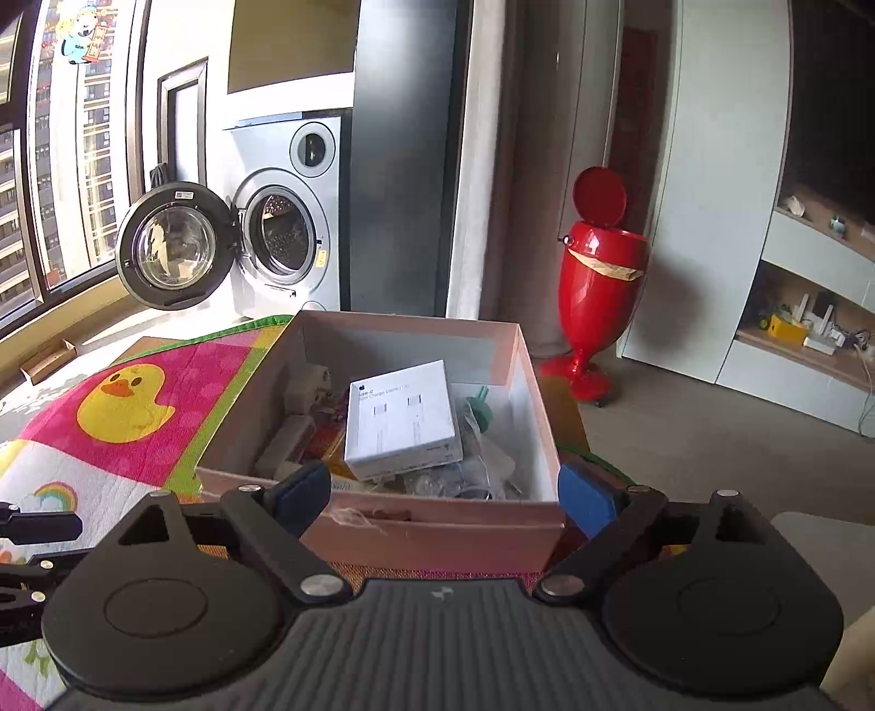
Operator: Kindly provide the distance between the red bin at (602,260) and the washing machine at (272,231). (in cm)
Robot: 123.9 centimeters
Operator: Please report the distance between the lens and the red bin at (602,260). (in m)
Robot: 0.996 meters
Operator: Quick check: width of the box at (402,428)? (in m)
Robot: 0.067 meters
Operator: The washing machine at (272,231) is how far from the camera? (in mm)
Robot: 1479 millimeters
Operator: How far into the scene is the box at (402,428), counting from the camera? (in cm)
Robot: 23.8 centimeters
